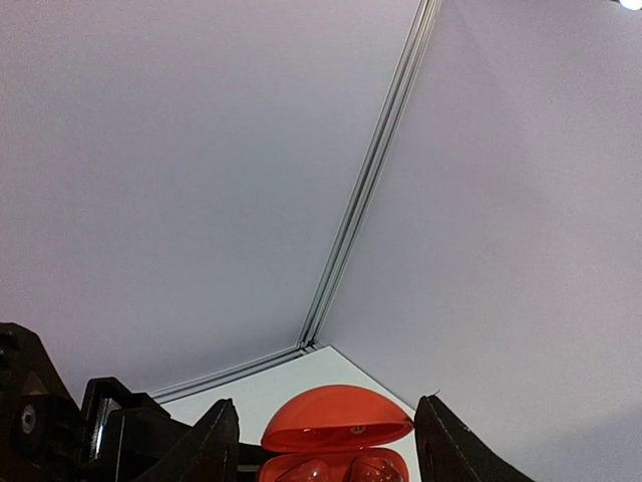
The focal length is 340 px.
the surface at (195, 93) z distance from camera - 39.0 centimetres
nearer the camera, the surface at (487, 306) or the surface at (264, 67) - the surface at (264, 67)
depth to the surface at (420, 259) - 66.8 centimetres
